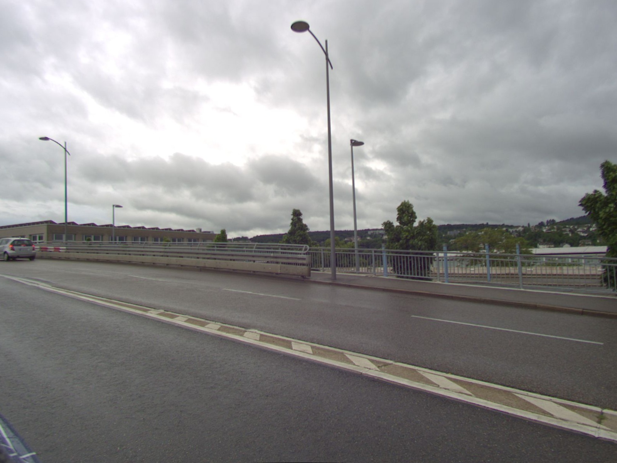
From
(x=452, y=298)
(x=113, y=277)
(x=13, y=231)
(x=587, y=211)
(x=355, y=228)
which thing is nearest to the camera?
(x=452, y=298)

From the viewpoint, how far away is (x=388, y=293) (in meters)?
11.3

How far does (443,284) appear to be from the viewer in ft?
41.5

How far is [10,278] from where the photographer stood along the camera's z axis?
564 inches

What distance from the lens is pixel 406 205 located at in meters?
15.0

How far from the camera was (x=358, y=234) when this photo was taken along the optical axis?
17.2m

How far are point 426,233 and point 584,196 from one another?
15.9ft

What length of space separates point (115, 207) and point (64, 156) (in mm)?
5595

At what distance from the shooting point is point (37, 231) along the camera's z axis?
6078 cm

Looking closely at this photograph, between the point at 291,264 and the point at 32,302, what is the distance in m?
8.23

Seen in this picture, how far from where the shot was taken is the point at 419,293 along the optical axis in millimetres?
10970

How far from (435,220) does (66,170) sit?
27.5 metres

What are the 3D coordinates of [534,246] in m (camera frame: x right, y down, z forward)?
(35.99, 2.37, 61.89)

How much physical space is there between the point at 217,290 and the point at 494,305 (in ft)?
24.9

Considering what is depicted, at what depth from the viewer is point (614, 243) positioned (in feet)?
34.8

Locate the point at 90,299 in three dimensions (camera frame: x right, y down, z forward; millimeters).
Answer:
(-5226, 1592, 9113)

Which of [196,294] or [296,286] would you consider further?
[296,286]

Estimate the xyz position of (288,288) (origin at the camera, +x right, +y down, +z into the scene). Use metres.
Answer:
(-0.62, 1.73, 11.98)

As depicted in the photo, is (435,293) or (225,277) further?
(225,277)

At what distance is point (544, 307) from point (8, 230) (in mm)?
78837

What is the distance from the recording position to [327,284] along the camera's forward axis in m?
13.0

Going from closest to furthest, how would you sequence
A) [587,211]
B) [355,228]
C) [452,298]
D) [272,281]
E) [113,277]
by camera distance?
1. [452,298]
2. [587,211]
3. [272,281]
4. [113,277]
5. [355,228]

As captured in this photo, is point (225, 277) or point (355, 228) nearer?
point (225, 277)
